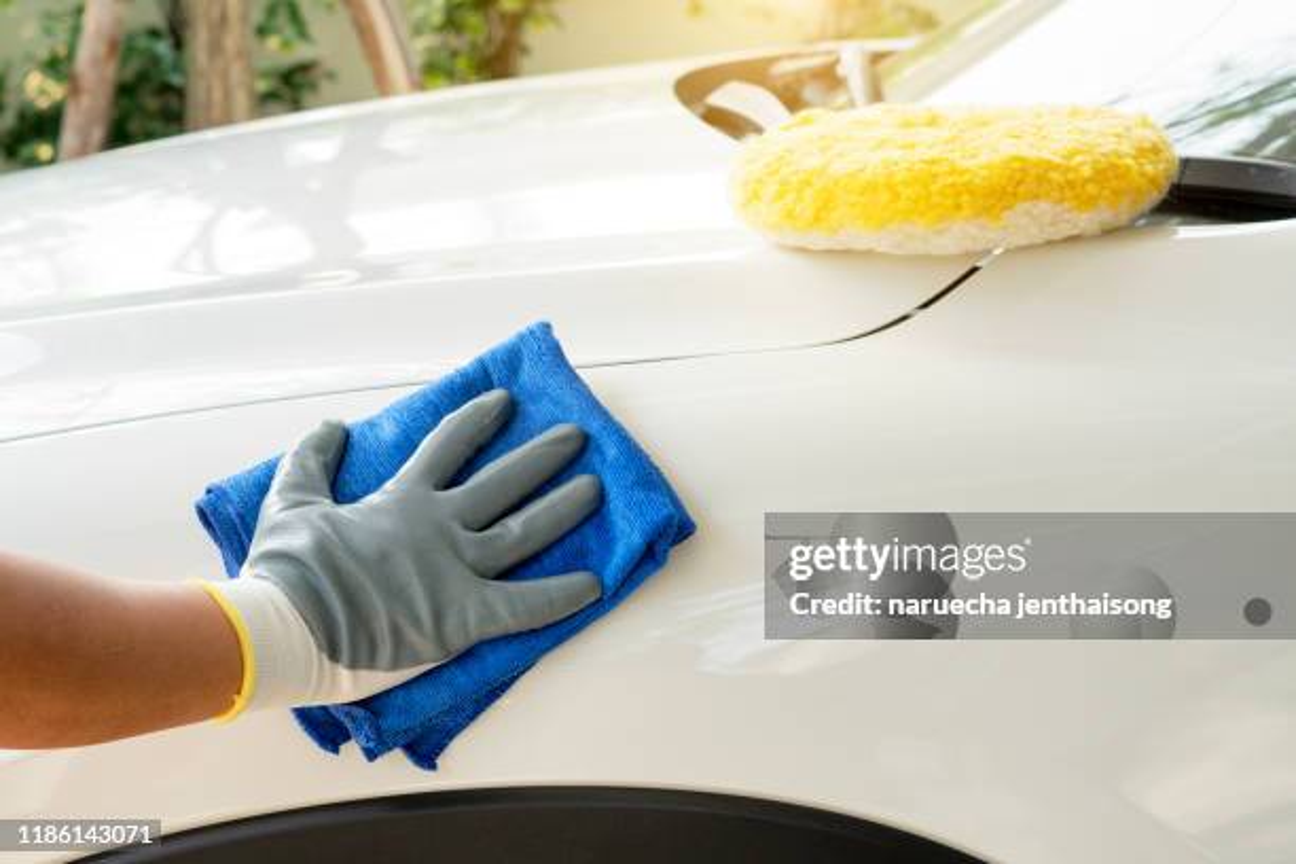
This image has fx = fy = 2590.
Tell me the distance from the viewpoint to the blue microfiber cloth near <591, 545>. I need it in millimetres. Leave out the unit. 1371
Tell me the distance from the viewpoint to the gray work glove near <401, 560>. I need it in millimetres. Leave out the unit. 1349
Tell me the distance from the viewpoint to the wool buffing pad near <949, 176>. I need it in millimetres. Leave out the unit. 1422
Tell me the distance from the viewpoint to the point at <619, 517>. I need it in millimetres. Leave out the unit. 1354
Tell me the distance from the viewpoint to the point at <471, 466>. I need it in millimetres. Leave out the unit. 1402
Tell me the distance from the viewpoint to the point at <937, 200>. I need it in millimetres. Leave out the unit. 1416
